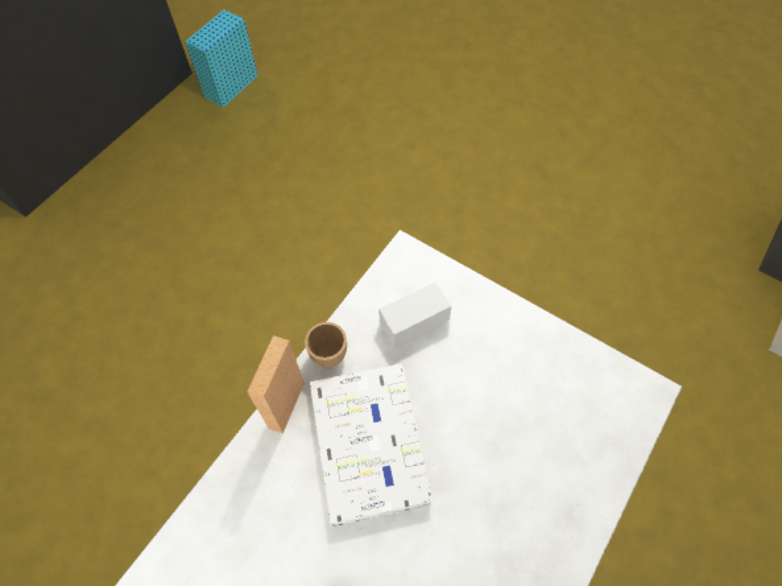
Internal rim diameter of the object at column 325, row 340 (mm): 61mm
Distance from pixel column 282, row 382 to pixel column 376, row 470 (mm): 203mm
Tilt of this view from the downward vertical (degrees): 29°
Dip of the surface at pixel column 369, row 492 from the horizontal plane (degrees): 0°
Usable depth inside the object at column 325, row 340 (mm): 58mm
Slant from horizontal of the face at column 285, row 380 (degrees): 90°
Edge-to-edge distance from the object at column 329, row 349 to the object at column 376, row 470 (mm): 20mm
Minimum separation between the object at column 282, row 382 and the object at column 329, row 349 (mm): 30mm
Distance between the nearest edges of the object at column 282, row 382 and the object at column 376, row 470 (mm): 15mm
